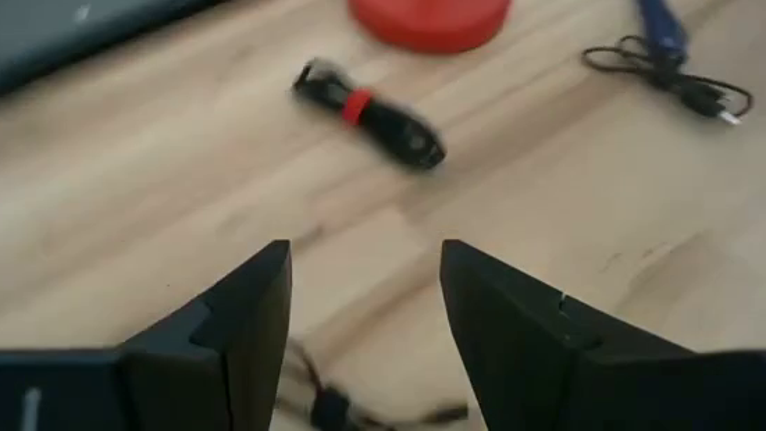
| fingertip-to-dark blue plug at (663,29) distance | 42.2 cm |
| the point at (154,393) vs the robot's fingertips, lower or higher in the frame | lower |
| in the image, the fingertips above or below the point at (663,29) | below |
